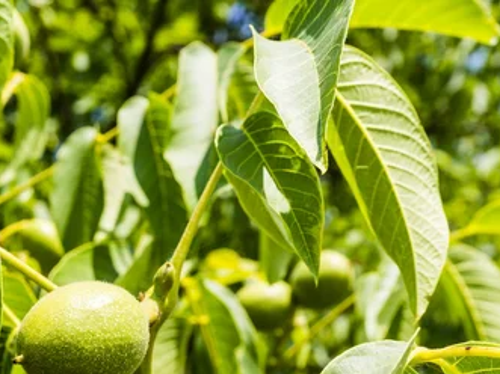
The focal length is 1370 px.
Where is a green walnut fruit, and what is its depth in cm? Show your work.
Position in the image: (83, 337)
Endpoints: (17, 358), (148, 318)
Span in the image = sqrt((148 - 17)^2 + (358 - 318)^2) = 137 px
Real span: about 4.5 cm
Distance from the camera = focal length * real span / span in the image = 1370 * 4.5 / 137 = 45.0 cm
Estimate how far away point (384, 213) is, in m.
0.485
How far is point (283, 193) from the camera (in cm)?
46.1
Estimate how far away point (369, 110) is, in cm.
48.8
